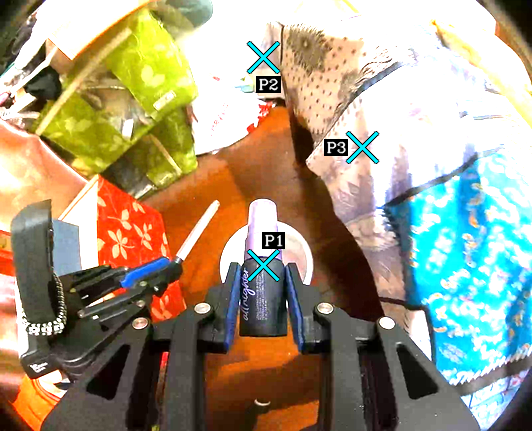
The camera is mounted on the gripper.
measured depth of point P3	178 mm
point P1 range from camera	109 mm
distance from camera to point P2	313 mm
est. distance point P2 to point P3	299 mm
